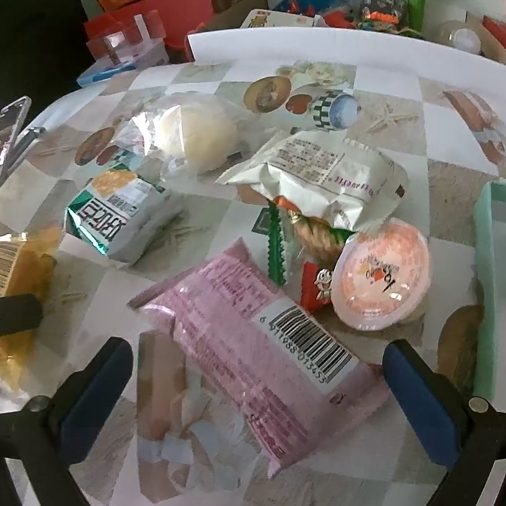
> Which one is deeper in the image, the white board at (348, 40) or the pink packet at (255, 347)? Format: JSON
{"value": "white board"}
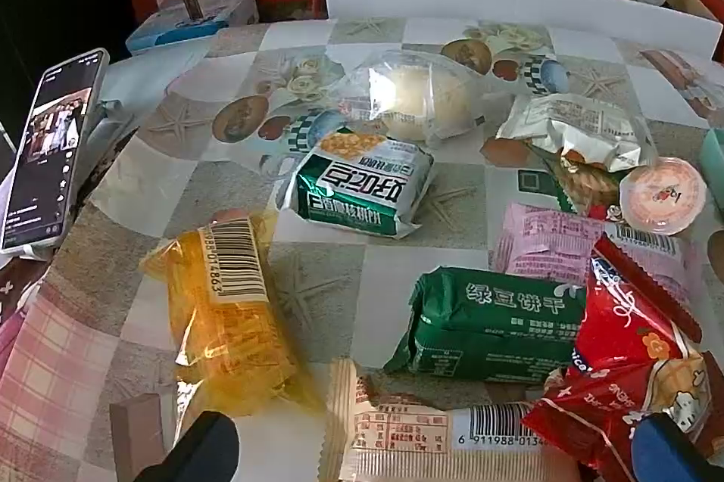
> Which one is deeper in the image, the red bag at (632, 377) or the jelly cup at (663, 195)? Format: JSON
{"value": "jelly cup"}
